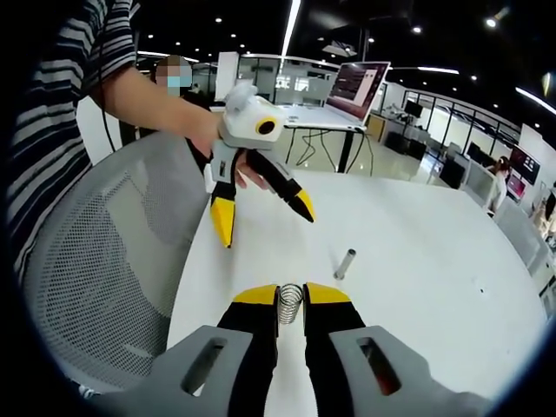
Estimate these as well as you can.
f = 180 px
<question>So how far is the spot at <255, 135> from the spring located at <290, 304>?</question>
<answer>7.5 inches.</answer>
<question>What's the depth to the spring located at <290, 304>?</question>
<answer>4.5 inches.</answer>
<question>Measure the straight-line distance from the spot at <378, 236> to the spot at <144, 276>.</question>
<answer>16.0 inches.</answer>
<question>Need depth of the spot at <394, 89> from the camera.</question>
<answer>162.8 inches.</answer>
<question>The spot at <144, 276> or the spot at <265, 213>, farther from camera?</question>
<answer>The spot at <265, 213>.</answer>
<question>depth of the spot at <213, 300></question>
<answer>7.9 inches.</answer>
